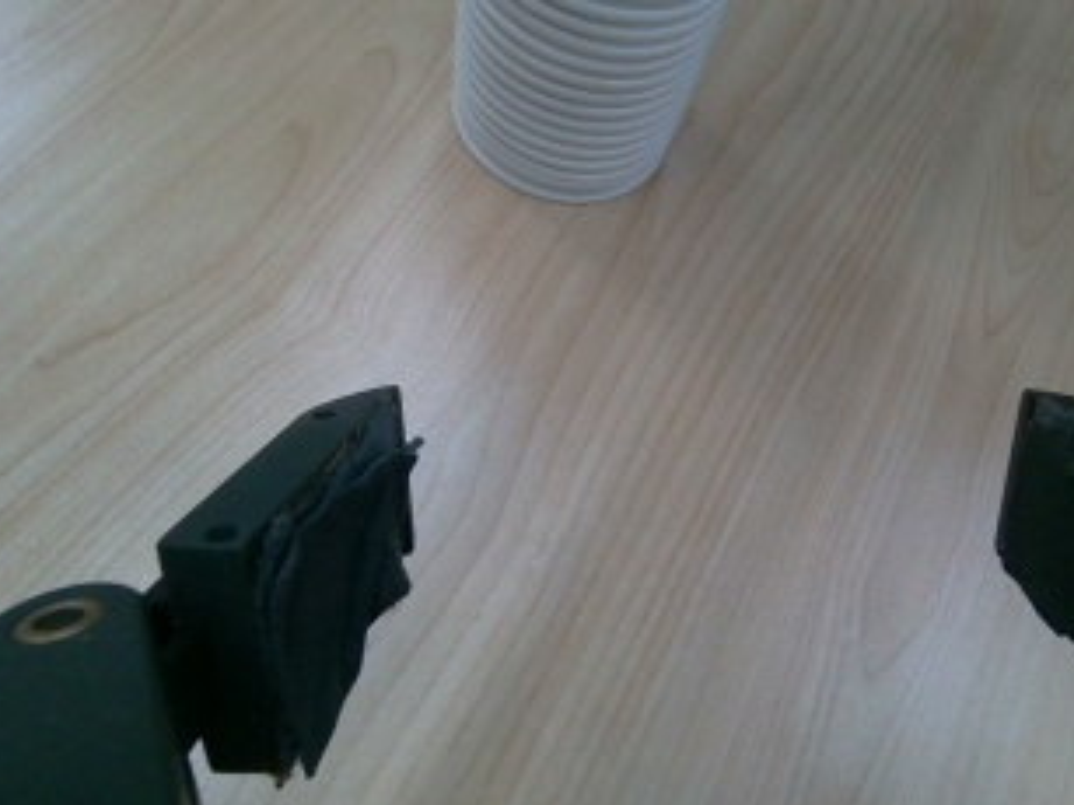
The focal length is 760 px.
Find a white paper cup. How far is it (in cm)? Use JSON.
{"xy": [575, 68], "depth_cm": 19.2}
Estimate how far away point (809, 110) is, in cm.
28.1
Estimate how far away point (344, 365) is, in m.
0.204
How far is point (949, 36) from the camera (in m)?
0.317
